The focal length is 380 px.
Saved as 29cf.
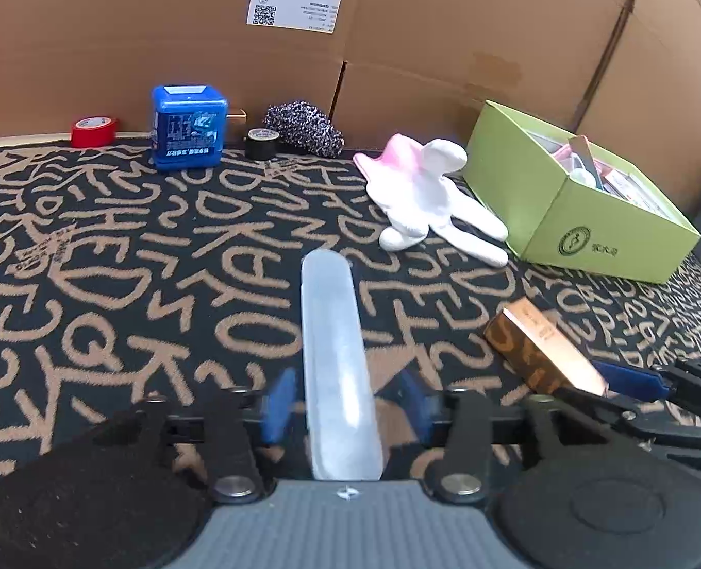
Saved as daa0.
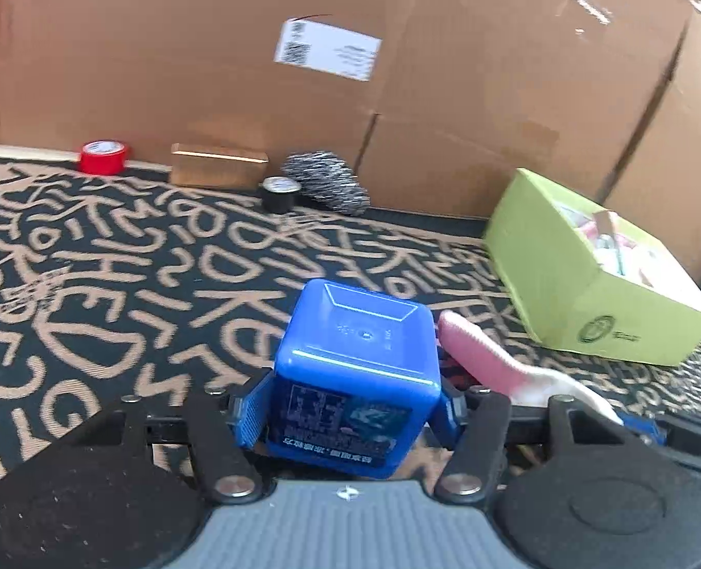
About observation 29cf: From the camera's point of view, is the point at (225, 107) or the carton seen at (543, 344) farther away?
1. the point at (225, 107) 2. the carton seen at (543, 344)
1.
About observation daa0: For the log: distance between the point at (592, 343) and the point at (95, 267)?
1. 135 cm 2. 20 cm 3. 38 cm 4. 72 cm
3.
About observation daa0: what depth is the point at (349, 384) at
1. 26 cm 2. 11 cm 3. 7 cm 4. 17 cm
2.
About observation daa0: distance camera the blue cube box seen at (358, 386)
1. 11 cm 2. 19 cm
1.
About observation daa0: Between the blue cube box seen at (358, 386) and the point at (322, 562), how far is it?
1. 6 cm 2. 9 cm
1.
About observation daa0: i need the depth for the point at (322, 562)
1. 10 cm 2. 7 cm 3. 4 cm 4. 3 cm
3.
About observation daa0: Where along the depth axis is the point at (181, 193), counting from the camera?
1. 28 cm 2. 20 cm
1.
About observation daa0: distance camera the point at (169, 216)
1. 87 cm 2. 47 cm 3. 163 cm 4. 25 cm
4.
